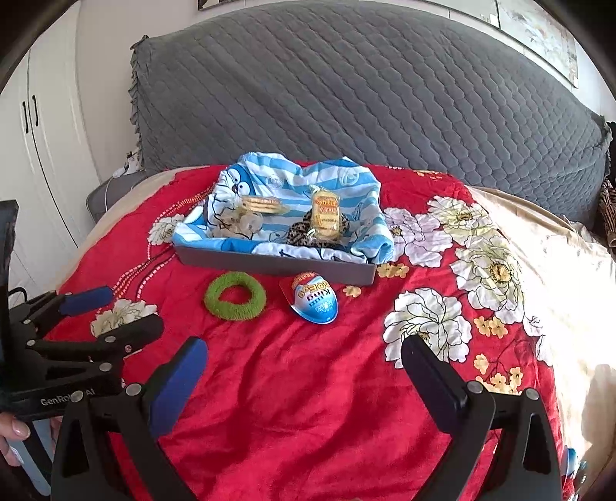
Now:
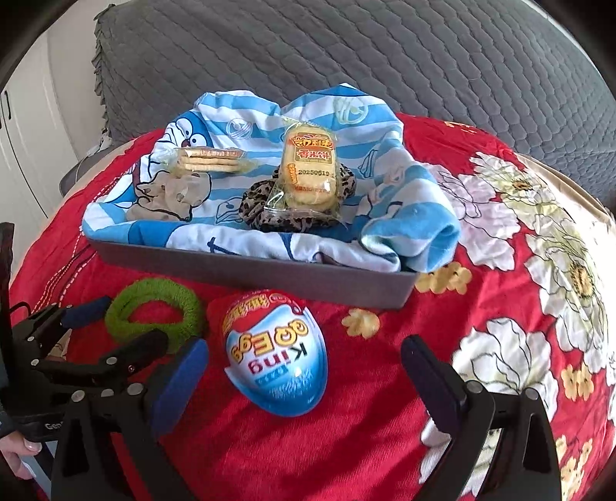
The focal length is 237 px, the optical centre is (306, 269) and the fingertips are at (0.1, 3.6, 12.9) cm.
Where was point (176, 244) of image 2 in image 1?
[258, 252]
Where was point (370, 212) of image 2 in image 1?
[356, 240]
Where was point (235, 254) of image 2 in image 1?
[294, 257]
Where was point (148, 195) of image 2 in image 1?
[224, 223]
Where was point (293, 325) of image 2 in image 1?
[324, 283]
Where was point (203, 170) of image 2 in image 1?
[258, 211]
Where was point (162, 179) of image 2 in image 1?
[228, 213]
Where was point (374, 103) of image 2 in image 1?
[363, 171]
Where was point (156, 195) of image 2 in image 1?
[230, 224]
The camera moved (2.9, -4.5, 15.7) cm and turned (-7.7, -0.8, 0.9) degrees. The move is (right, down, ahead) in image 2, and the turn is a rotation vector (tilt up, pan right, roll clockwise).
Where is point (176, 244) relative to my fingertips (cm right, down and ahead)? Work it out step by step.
Match in image 1: (258, 252)
Lens distortion: too large to triangulate
Estimated depth ≈ 13.9 cm
Right of the camera ≈ -8.6 cm
Down from the camera ≈ -1.7 cm
Offset = (right, down, depth) - fingertips = (-8.6, -1.7, 13.9) - (0.1, 3.6, 12.9) = (-8.7, -5.3, 1.0) cm
Would closing now pinch that exact spot? no
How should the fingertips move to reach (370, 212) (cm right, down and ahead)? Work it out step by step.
Match in image 1: (356, 240)
Lens distortion: small
Corrected for the turn = (356, 240) rotated by (7.7, 0.8, -0.9) degrees = (360, 206)
Disparity in x = 360 - 370 = -10 px
Pixels from centre = 360 - 306 = 54 px
Depth = (focal length · move right - pixels from centre · move ahead) / disparity = (237 · 2.9 - 54 · 15.7) / (-10) = (687.3 - 847.8) / (-10) = -160.5 / (-10) = 16.1 cm
Right of the camera ≈ 4.5 cm
Down from the camera ≈ -4.1 cm
Offset = (right, down, depth) - fingertips = (4.5, -4.1, 16.1) - (0.1, 3.6, 12.9) = (4.4, -7.7, 3.2) cm
Would closing now pinch that exact spot? no
